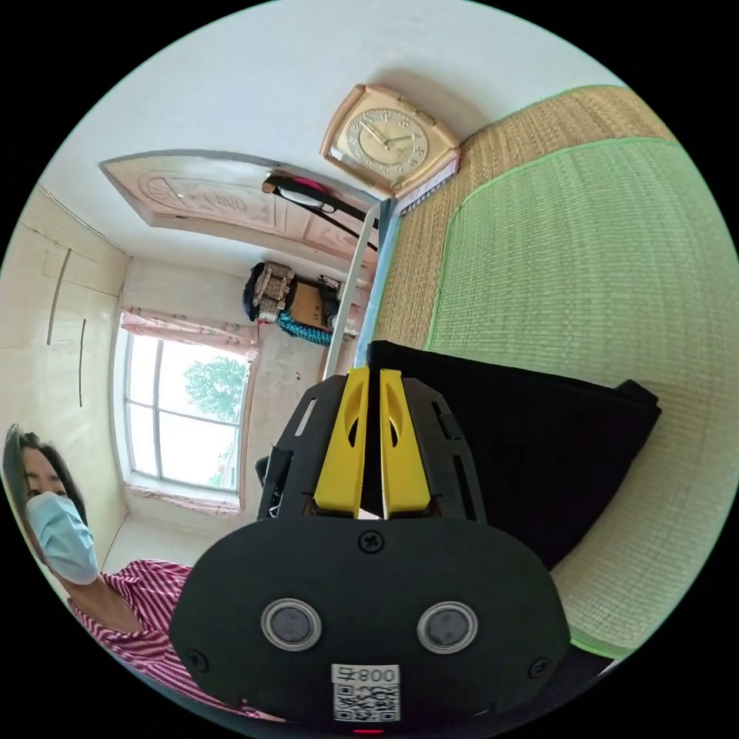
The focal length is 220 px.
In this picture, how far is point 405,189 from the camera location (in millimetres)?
900

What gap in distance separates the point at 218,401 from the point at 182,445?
139.1 cm

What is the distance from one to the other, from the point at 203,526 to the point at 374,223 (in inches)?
238.51

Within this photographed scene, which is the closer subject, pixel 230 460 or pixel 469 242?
pixel 469 242

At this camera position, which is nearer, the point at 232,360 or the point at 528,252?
the point at 528,252

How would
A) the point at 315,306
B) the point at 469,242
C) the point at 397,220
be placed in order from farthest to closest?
the point at 315,306 → the point at 397,220 → the point at 469,242

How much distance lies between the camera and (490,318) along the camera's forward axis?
19.52 inches

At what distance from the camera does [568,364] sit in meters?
0.313

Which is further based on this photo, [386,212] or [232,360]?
[232,360]

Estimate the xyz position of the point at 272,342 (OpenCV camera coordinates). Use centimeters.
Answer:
(-175.0, -55.5, 348.2)

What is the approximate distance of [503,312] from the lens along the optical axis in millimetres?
465

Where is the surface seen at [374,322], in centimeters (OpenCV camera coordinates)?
(0.1, -25.9, 104.4)

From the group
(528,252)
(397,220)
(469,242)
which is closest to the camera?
(528,252)

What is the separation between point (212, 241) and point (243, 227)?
1.628 feet

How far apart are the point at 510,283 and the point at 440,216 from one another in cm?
49.7

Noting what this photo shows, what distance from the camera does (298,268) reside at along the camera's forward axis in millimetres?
2532

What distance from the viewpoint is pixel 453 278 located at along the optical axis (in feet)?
2.081

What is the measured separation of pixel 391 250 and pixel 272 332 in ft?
9.920

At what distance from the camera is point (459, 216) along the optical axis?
62.6cm

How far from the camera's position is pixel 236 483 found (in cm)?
380.1

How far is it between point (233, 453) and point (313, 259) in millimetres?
3986

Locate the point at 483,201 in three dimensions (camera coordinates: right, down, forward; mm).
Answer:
(361, -572, 525)

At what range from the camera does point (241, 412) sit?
358.7 centimetres
